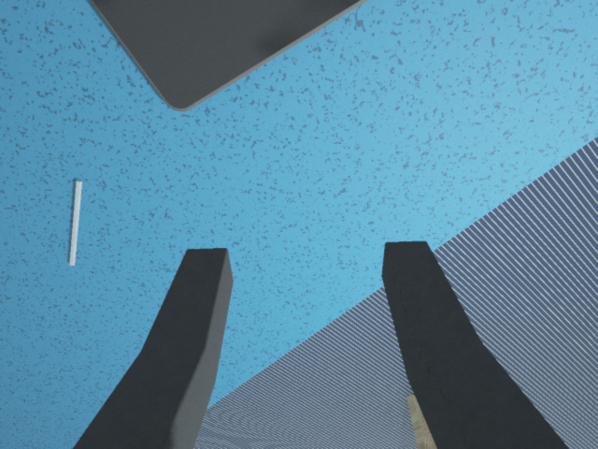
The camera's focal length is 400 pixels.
**need distance the surface at 160,102 to the surface at 173,135
Give it in millimetres. Just the number.**
18

**Distance of the surface at 5,190 from the lens, in millimetres? Just the number.**
243

**Does the surface at 568,300 lie farther from the camera than the surface at 2,58? (Y/N)**
Y

